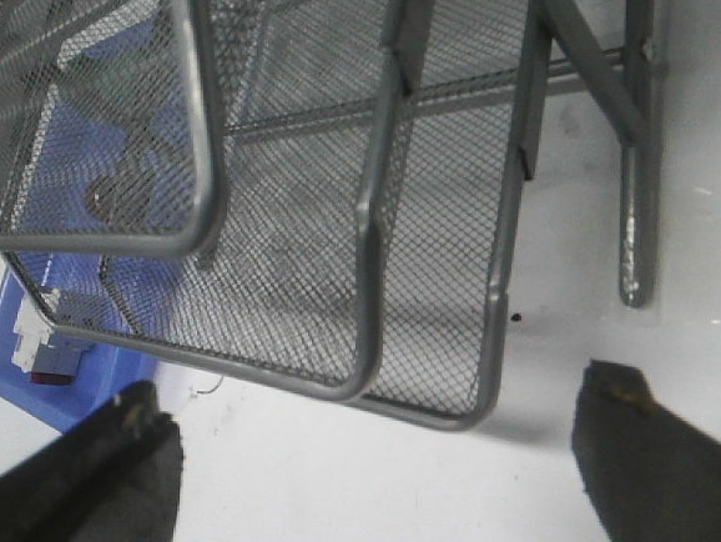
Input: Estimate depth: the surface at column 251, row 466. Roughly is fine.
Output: 34 cm
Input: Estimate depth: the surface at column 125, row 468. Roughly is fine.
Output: 10 cm
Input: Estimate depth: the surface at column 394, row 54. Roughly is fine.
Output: 14 cm
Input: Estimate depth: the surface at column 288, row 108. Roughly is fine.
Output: 38 cm
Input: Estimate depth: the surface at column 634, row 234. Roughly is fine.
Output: 22 cm
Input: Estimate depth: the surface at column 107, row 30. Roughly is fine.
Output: 21 cm
